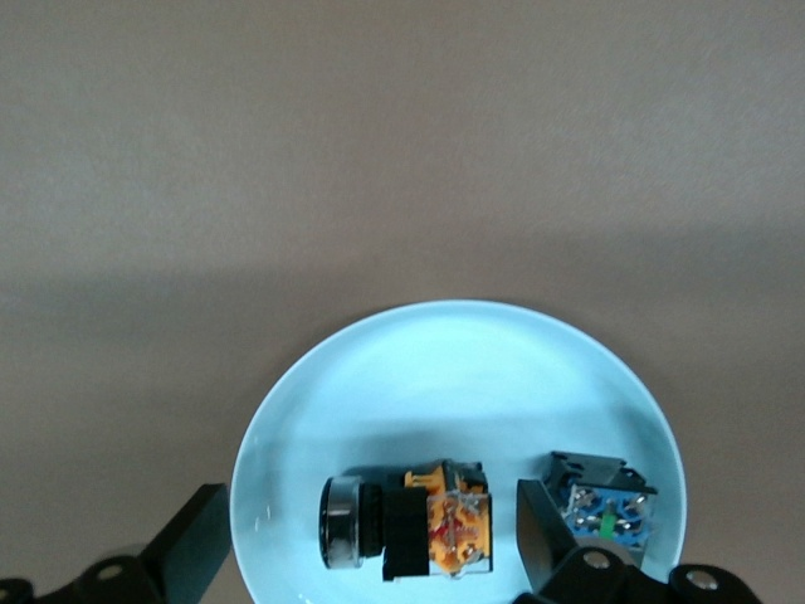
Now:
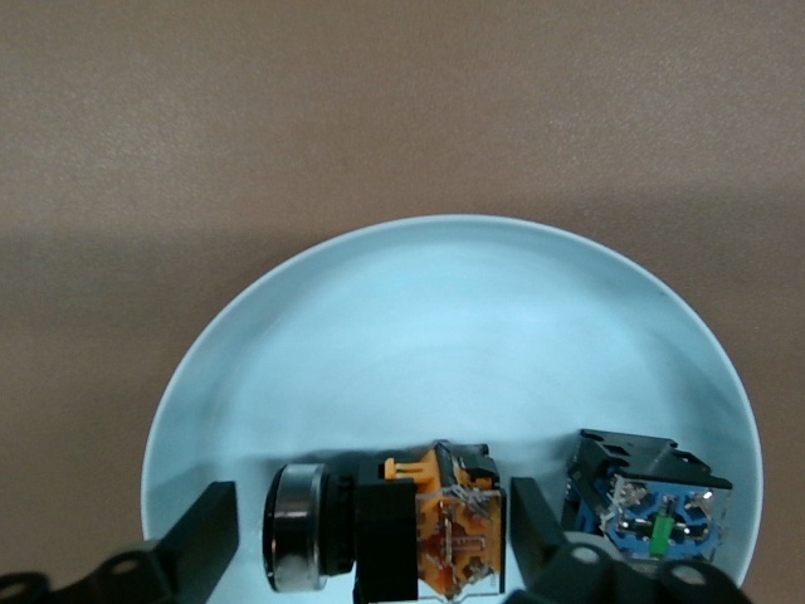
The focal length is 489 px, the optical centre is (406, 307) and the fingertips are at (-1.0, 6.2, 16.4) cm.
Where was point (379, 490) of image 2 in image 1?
[401, 495]
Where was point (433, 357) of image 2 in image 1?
[441, 396]
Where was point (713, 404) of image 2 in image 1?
[648, 433]
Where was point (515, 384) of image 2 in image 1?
[501, 416]
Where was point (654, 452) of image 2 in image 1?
[604, 468]
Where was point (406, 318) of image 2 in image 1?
[422, 368]
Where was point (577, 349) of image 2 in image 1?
[547, 391]
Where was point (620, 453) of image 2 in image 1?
[578, 468]
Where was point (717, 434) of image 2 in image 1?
[651, 454]
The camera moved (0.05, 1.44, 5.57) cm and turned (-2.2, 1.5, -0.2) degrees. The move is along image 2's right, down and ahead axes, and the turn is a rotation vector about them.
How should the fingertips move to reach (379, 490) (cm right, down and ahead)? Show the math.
Match in image 1: (401, 495)
Lens distortion: small
Without the rotation = (401, 495) rotated by (2.2, -1.5, 0.2) degrees = (388, 474)
Shift in y = 474 - 490 = -16 px
Pixels from centre = 474 - 307 = 167 px
Depth = (focal length * move down - pixels from centre * move ahead) / shift = (489 * 1.44 - 167 * 5.57) / (-16) = (704.16 - 930.19) / (-16) = -226.03 / (-16) = 14.1 cm
Right of the camera = (x - centre x) * depth / focal length = (379 - 406) * 14.1 / 489 = -0.8 cm
Down from the camera = (y - centre y) * depth / focal length = (490 - 307) * 14.1 / 489 = 5.3 cm
From the fingertips = (right, down, depth) - fingertips = (-0.8, 5.3, 14.1) - (-1.0, 6.2, 16.4) = (0.2, -0.9, -2.3) cm
If I closed now, would that point be between the fingertips? maybe
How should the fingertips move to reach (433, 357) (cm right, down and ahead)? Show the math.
Match in image 1: (441, 396)
Lens distortion: small
Without the rotation = (441, 396) rotated by (2.2, -1.5, 0.2) degrees = (428, 377)
Shift in y = 377 - 357 = 20 px
Pixels from centre = 377 - 307 = 70 px
Depth = (focal length * move down - pixels from centre * move ahead) / shift = (489 * 1.44 - 70 * 5.57) / 20 = (704.16 - 389.9) / 20 = 314.26 / 20 = 15.7 cm
Right of the camera = (x - centre x) * depth / focal length = (433 - 406) * 15.7 / 489 = 0.9 cm
Down from the camera = (y - centre y) * depth / focal length = (357 - 307) * 15.7 / 489 = 1.6 cm
From the fingertips = (right, down, depth) - fingertips = (0.9, 1.6, 15.7) - (-1.0, 6.2, 16.4) = (1.9, -4.6, -0.7) cm
If I closed now, would that point be between the fingertips? no
